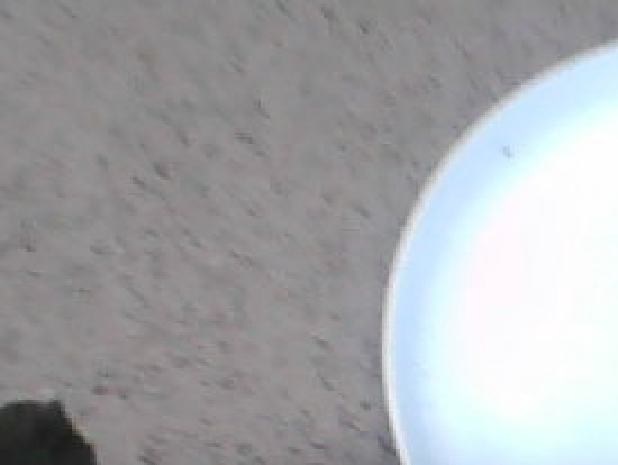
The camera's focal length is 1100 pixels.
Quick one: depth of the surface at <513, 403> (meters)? 0.260 m
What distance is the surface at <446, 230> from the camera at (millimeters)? 272 mm
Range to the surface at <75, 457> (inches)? 4.4 in
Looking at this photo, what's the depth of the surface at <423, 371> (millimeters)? 256 mm
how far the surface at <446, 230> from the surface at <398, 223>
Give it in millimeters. 20 mm
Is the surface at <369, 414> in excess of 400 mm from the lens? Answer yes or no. no
